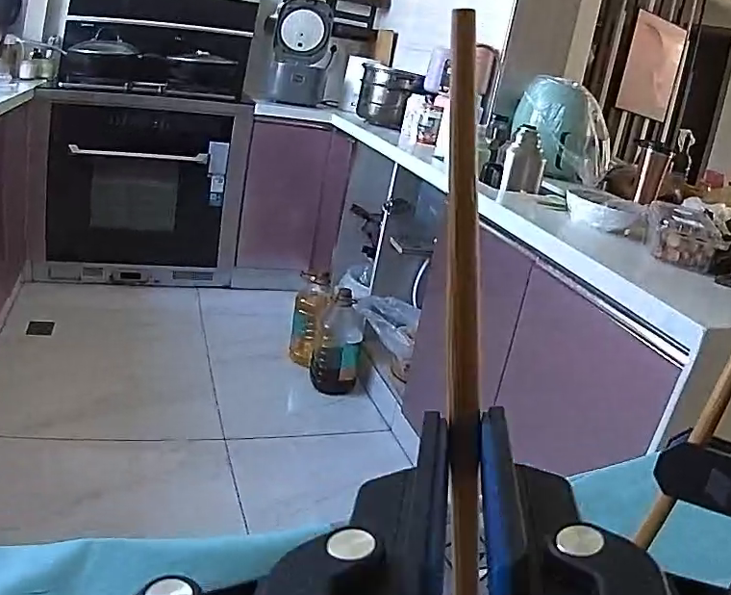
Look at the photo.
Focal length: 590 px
Between pixel (60,77) and pixel (208,429), the lens is nearest to pixel (208,429).
Between pixel (621,574) and pixel (268,99), the lens is nearest to pixel (621,574).
Between pixel (575,294) and pixel (236,415), the lens is nearest to pixel (575,294).
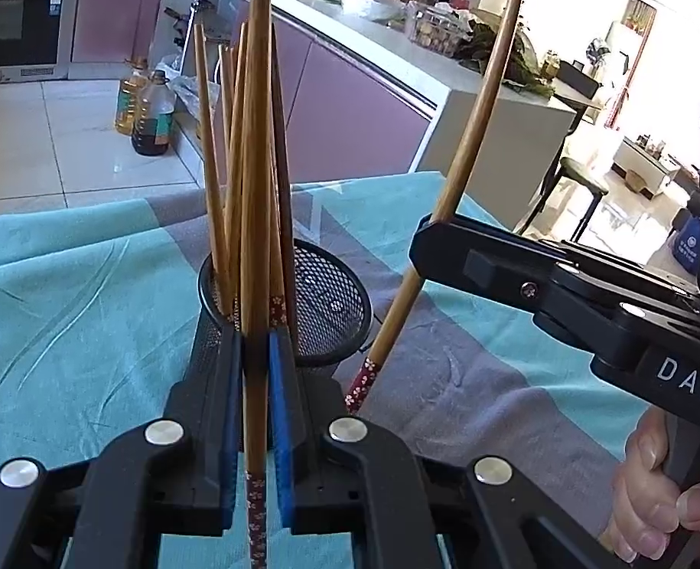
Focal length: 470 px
Between pixel (141,176) and pixel (561,469), the lens is nearest to pixel (561,469).
Between pixel (297,26) and pixel (494,432), the lens is nearest to pixel (494,432).
Between pixel (413,29) and pixel (591,43), the lens is nearest to pixel (413,29).
